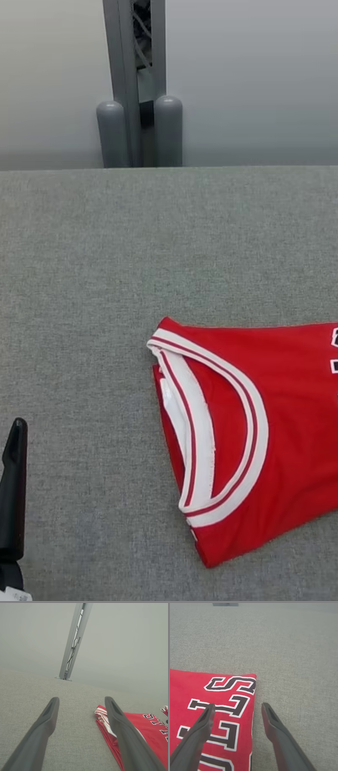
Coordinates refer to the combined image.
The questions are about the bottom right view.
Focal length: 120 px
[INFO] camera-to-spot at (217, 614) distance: 10 inches
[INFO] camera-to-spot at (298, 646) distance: 8 inches
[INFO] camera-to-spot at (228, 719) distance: 4 inches
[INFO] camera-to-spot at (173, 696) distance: 5 inches
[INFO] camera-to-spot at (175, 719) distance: 5 inches
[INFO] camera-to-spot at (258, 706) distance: 6 inches
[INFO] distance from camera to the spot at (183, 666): 7 inches
